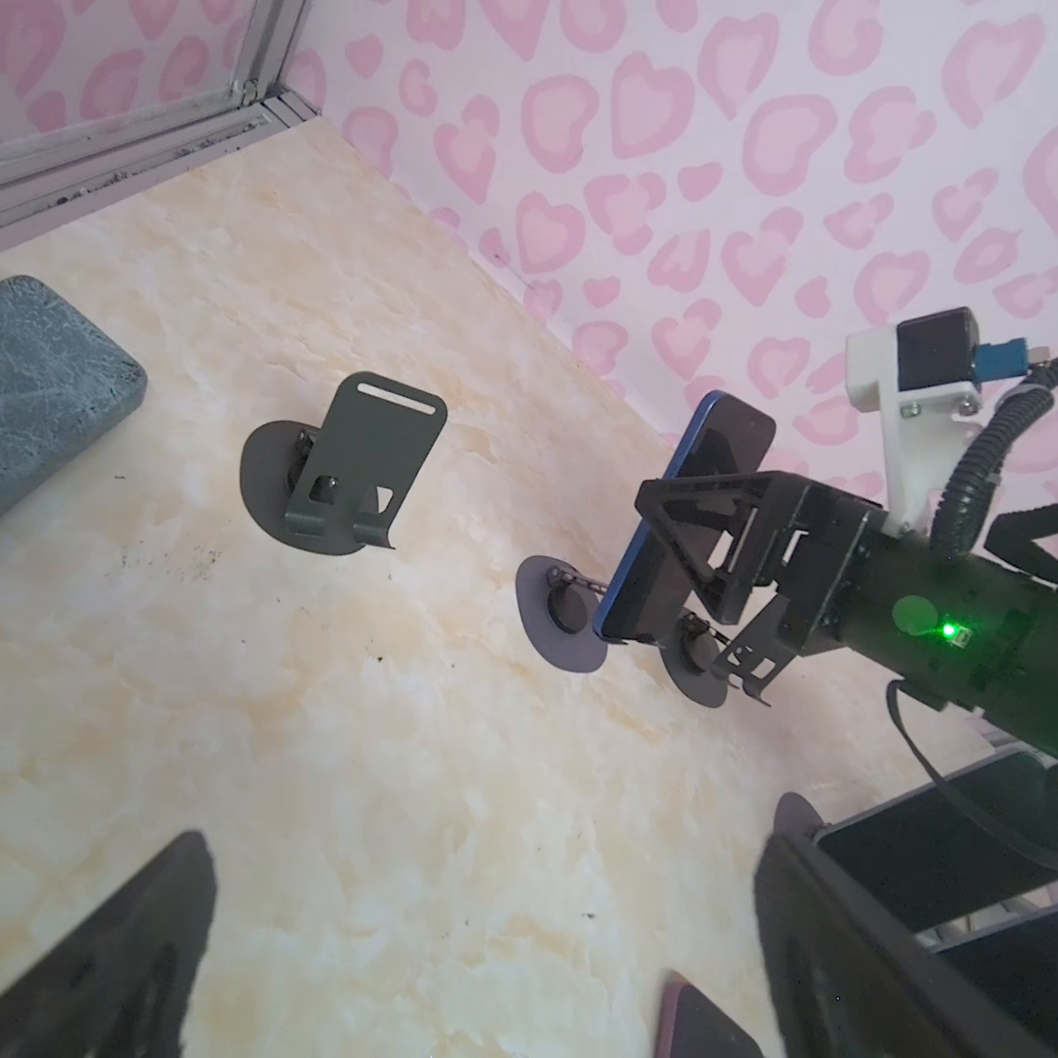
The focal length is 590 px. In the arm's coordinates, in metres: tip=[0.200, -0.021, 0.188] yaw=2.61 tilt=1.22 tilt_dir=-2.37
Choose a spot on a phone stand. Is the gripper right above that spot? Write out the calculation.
Phone stand: at (555, 642)
Spot straight below the gripper: (172, 959)
Offset right in the picture ≈ 0.191 m
Offset up in the picture ≈ 0.171 m
Picture right, in the arm's axes = (cos(yaw), sin(yaw)) = (cos(2.61), sin(2.61)) = (-0.862, 0.507)
Picture up, in the arm's axes = (-sin(yaw), cos(yaw)) = (-0.507, -0.862)
Move = offset right × picture right + offset up × picture up = 0.191 × (-0.862, 0.507) + 0.171 × (-0.507, -0.862) = (-0.251, -0.051) m
Target = tip + move = (0.200, -0.021) + (-0.251, -0.051) = (-0.051, -0.072) m
Distance to move = √((-0.251)² + (-0.051)²) = 0.256 m
Lined up (within 0.02 m)? 0.256 ≥ 0.02, so no
